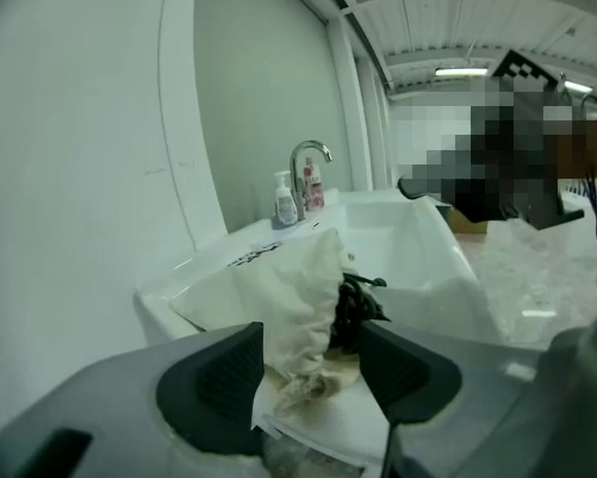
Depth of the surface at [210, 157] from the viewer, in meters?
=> 0.546
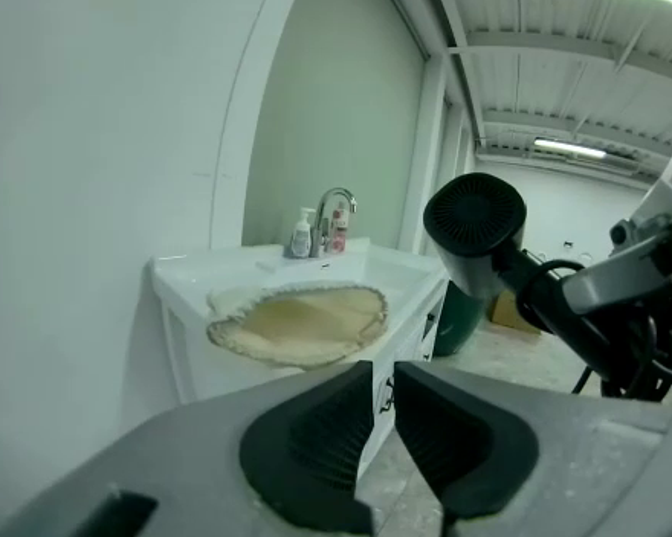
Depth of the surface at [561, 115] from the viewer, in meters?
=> 1.975
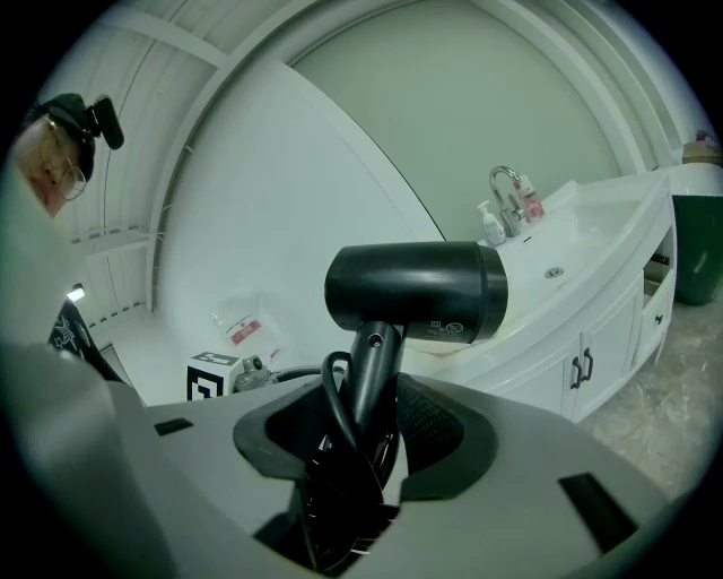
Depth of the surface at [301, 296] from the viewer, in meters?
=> 0.928
